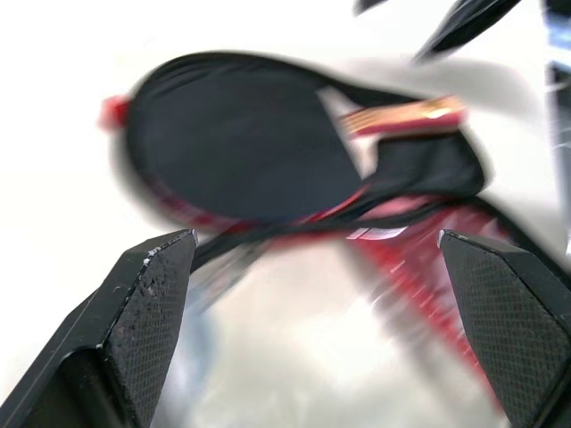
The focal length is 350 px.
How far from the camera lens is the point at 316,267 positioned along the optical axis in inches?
9.09

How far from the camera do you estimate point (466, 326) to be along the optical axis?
90 mm

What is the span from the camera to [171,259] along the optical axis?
0.085 m

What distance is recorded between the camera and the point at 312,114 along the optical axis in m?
0.289

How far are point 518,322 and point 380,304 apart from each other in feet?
0.524

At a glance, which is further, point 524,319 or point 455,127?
point 455,127

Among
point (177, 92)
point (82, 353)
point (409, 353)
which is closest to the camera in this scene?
point (82, 353)

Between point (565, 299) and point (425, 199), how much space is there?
206 millimetres

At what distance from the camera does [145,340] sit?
69 millimetres

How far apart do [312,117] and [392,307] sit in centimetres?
16.0

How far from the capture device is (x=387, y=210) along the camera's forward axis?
0.251 metres

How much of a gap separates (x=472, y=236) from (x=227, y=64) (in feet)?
0.876

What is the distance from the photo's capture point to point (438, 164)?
0.276m

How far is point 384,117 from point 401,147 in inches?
1.19

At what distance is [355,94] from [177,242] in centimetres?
26.1

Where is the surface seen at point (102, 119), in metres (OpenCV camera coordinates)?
(-0.141, -0.074, 0.269)

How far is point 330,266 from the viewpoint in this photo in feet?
0.762

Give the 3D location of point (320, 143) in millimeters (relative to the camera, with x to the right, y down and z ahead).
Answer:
(28, -57, 275)

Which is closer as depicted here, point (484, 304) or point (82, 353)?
point (82, 353)

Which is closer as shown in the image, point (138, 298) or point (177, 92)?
point (138, 298)

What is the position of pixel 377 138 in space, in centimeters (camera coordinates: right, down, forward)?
(7.6, -6.3, 28.8)

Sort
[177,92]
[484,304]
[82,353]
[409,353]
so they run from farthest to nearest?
[177,92]
[409,353]
[484,304]
[82,353]

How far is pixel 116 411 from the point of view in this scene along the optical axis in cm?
6.2
